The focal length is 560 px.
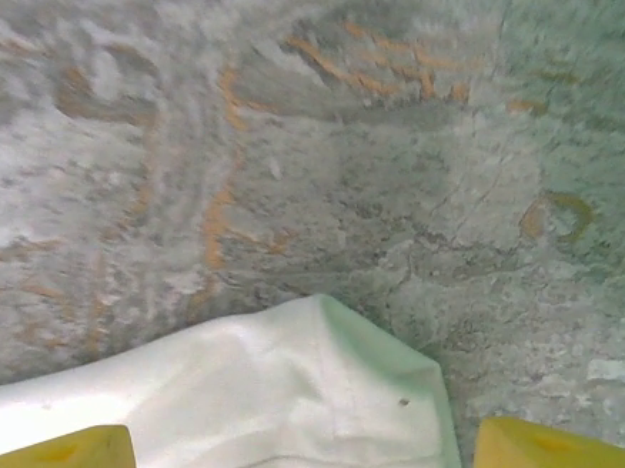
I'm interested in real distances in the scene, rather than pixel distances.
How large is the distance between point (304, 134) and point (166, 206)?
3.6 centimetres

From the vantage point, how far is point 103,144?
128 mm

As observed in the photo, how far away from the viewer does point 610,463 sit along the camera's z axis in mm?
74

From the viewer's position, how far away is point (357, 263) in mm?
126

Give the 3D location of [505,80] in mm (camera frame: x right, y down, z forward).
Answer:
(40, -32, 116)

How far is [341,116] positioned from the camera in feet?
0.398

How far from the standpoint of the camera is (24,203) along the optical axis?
133 mm

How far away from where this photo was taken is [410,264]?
0.124m

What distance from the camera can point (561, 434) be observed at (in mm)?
84

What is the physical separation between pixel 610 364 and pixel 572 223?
0.107 ft

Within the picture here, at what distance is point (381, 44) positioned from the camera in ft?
0.388

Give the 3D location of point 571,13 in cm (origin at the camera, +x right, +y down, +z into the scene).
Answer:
(5.2, -4.4, 11.3)

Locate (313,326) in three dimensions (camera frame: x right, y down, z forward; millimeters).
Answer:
(0, 21, 128)

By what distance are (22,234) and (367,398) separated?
9.2 cm

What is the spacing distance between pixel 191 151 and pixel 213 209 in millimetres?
14

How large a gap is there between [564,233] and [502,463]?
0.183ft

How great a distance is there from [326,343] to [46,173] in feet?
0.254

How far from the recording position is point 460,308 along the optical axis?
4.90 inches
